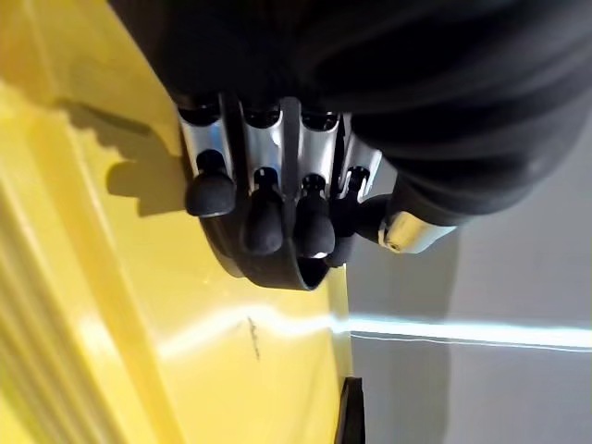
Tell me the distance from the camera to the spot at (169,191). About 13.7 centimeters.
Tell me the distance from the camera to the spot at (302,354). About 33.0 centimeters.
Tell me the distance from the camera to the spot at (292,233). About 12.2 centimeters.
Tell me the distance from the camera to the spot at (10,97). About 8.1 centimeters.
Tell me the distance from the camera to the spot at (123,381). About 11.6 centimeters.
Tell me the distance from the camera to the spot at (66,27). About 9.3 centimeters.
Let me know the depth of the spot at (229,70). About 6.9 centimeters.
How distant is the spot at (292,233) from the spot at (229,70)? About 6.6 centimeters.
